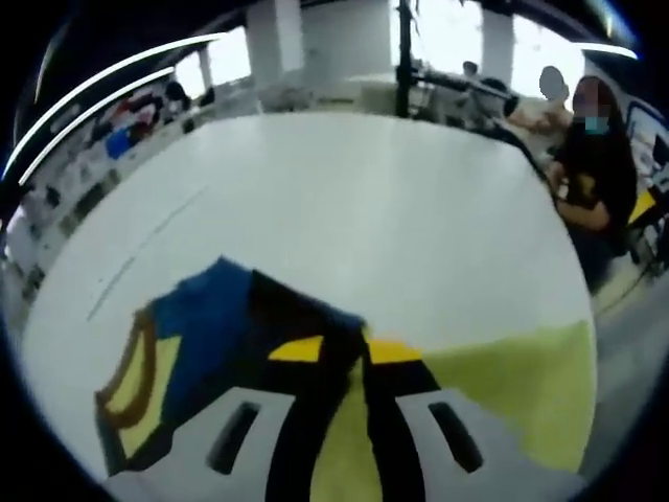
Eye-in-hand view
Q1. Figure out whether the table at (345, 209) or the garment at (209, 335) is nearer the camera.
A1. The garment

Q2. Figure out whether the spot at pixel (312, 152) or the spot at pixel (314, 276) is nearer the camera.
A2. The spot at pixel (314, 276)

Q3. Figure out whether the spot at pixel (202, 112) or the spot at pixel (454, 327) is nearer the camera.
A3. The spot at pixel (454, 327)

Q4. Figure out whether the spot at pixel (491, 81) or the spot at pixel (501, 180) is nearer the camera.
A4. The spot at pixel (501, 180)

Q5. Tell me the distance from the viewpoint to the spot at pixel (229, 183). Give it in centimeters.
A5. 31.2 centimeters

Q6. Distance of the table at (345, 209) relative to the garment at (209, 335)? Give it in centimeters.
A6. 18.5 centimeters

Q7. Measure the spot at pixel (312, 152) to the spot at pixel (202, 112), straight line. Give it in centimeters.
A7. 225.5 centimeters

